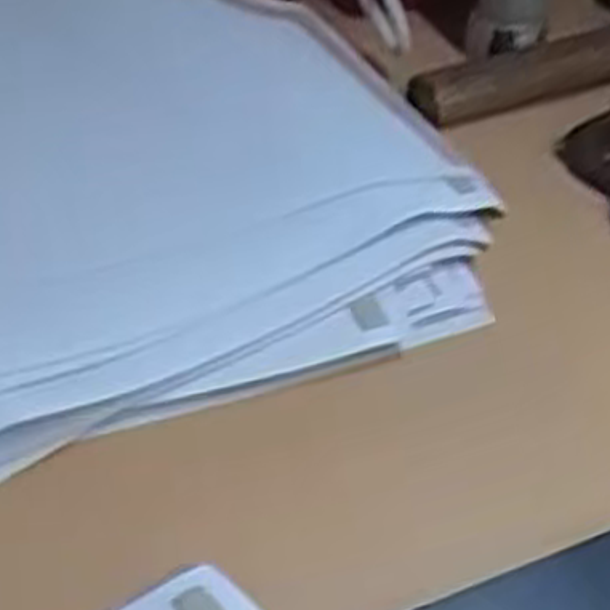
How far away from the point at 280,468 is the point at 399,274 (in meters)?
0.099

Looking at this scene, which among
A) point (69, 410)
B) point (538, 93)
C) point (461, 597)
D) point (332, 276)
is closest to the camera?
point (461, 597)

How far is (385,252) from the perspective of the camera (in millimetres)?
545

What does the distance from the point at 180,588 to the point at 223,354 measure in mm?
111

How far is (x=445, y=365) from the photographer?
21.47 inches

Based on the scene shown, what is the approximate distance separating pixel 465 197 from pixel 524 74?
0.121m

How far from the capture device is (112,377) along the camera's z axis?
0.479 metres

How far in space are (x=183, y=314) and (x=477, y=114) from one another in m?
0.231

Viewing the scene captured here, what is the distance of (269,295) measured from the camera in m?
0.519

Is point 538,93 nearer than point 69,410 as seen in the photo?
No

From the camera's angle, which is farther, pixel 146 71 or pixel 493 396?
pixel 146 71

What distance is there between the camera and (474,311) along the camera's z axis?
55.7 cm

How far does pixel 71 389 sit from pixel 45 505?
50mm

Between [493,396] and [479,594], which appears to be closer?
[479,594]

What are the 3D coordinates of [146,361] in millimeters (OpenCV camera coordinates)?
(-63, 22, 487)

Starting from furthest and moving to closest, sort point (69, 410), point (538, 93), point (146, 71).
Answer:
point (146, 71) > point (538, 93) > point (69, 410)

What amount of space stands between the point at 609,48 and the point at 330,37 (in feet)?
0.500

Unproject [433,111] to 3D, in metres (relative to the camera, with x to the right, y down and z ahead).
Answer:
(0.066, -0.100, 0.645)

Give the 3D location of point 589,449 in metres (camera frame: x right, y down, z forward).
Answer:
(0.133, 0.068, 0.578)

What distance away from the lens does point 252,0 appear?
646 mm

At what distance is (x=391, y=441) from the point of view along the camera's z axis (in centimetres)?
55.1

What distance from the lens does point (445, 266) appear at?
1.833 feet

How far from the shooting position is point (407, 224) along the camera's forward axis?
0.552 meters
